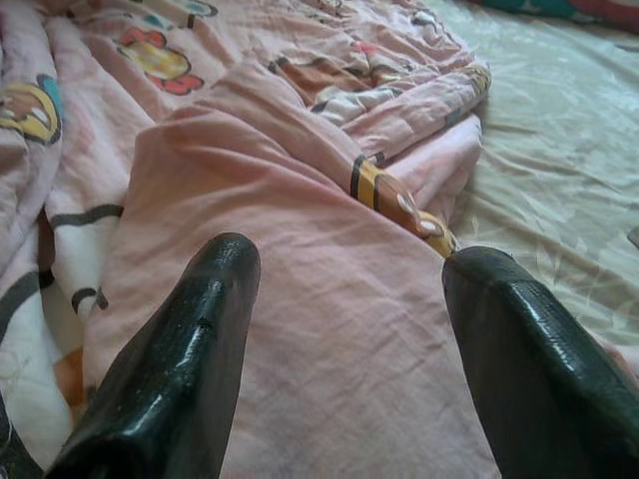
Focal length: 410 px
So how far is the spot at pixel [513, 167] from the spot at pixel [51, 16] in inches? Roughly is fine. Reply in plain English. I'd say 22 inches.
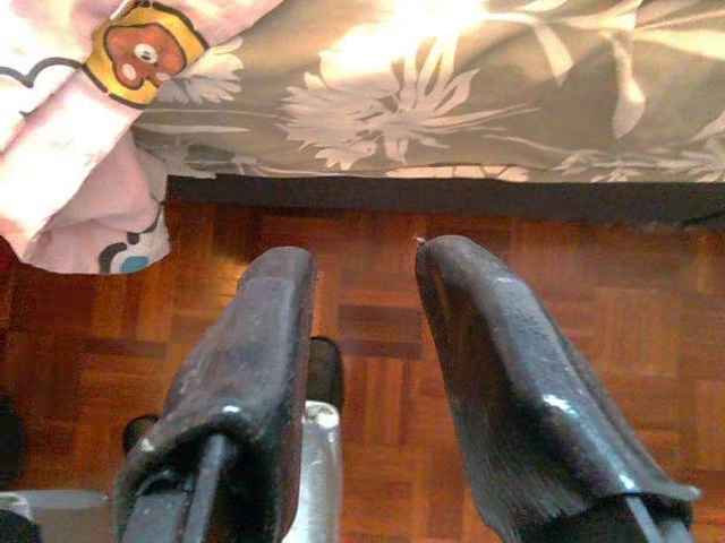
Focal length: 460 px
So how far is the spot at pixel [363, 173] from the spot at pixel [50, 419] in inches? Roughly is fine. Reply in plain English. I'd say 25 inches.
